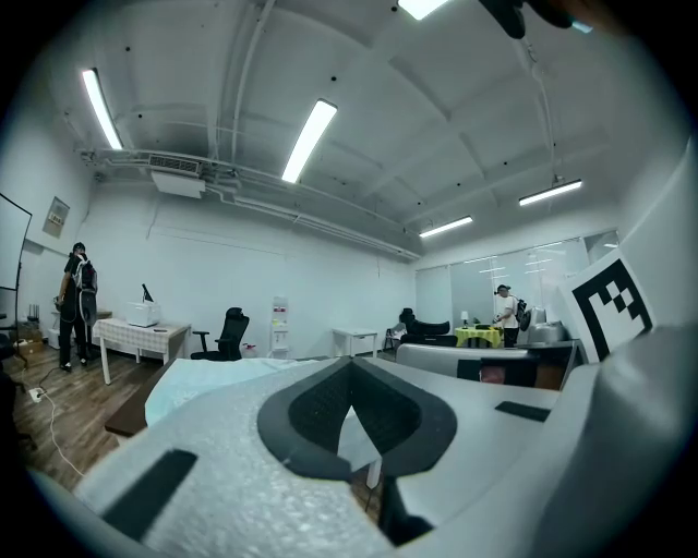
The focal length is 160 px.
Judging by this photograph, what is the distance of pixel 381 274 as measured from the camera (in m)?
4.433

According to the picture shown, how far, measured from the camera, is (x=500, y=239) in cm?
304.1

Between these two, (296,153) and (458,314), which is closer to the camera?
(296,153)

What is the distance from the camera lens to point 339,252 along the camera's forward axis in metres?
3.786

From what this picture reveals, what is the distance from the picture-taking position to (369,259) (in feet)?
14.029

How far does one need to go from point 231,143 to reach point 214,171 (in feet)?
1.755

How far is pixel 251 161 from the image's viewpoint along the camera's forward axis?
234.7cm

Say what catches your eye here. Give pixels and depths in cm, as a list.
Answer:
- tablecloth [213,376]: 68.0 cm

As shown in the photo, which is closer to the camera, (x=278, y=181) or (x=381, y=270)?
(x=278, y=181)

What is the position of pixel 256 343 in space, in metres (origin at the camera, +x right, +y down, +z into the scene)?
(-1.585, 1.163, 2.512)

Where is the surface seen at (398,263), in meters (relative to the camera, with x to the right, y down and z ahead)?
(1.531, -0.414, 4.949)

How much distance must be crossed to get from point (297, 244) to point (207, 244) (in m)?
1.661

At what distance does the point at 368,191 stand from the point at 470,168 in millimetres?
2149

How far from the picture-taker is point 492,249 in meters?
3.189

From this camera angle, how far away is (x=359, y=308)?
12.619 feet

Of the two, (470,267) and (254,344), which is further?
(470,267)

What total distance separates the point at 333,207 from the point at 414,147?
209.7cm

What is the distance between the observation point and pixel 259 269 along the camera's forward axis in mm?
2750
